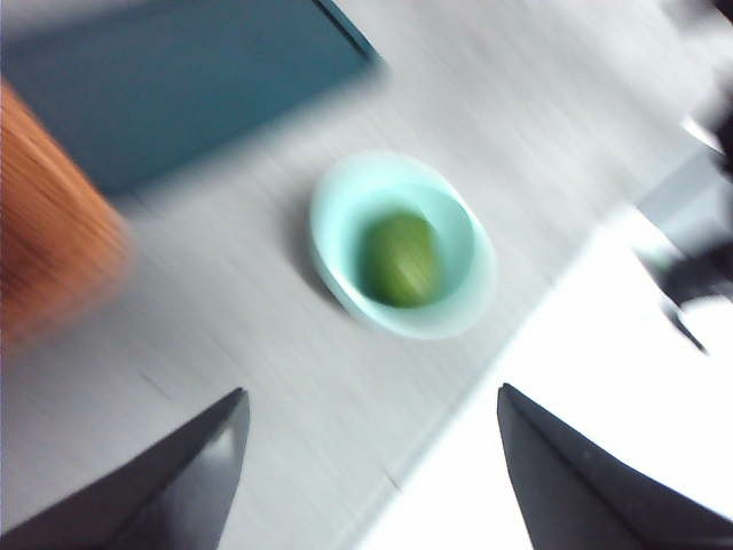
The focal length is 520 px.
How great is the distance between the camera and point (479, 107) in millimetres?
495

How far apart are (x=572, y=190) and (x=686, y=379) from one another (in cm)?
19.9

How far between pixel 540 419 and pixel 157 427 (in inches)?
10.04

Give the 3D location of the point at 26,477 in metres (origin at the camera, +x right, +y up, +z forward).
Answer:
(-0.177, -0.102, 0.264)

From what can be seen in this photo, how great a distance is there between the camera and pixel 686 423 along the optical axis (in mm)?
450

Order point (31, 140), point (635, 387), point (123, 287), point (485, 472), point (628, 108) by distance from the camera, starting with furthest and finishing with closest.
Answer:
point (628, 108) → point (635, 387) → point (485, 472) → point (123, 287) → point (31, 140)

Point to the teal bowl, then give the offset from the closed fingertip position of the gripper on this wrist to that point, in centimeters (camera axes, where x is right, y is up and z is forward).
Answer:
(333, 219), offset (-3.0, 6.9, 24.1)

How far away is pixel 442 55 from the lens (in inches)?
19.77

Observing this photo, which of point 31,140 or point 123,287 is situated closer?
point 31,140

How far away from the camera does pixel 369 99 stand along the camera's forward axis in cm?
44.7

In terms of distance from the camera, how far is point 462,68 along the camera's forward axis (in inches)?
19.92

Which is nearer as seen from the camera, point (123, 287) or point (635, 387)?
point (123, 287)

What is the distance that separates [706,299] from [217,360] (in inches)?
16.68

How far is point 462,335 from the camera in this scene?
1.299ft

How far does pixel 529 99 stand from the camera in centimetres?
52.8

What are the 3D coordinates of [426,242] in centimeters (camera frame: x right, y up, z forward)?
(3.5, 2.3, 35.2)

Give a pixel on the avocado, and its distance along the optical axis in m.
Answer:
(400, 259), 0.343 m

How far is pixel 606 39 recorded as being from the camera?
621 mm

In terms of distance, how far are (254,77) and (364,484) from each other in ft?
1.01
